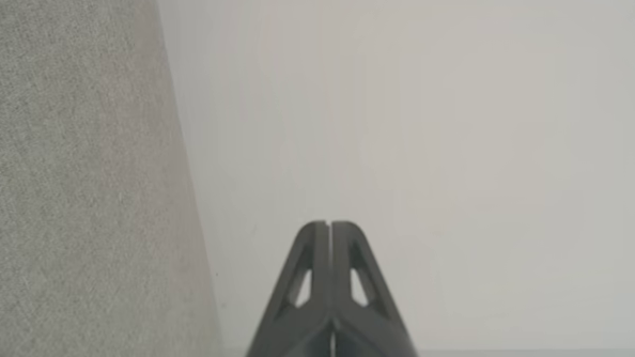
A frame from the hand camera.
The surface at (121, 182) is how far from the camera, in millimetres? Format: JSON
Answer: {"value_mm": 333}
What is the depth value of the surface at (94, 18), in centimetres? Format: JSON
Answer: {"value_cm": 30.3}
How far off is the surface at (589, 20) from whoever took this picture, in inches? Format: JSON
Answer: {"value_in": 19.2}
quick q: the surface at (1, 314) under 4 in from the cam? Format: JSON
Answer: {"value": false}
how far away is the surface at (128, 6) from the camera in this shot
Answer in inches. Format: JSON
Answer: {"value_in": 14.2}
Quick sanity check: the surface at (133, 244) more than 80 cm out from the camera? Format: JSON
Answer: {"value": false}
